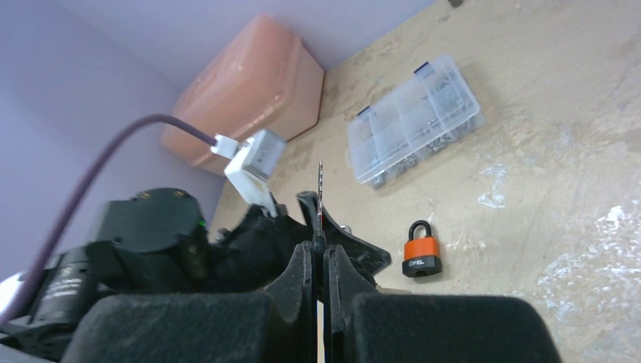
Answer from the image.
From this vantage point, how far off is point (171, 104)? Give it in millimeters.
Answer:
The distance from the camera to point (171, 104) is 950 mm.
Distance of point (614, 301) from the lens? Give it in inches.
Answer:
Looking through the camera, point (614, 301) is about 10.9 in away.
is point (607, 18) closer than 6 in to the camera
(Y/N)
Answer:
N
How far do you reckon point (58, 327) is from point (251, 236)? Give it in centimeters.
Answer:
Going straight from point (58, 327) to point (251, 236) covers 14.3 cm.
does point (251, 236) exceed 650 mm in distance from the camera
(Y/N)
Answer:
N
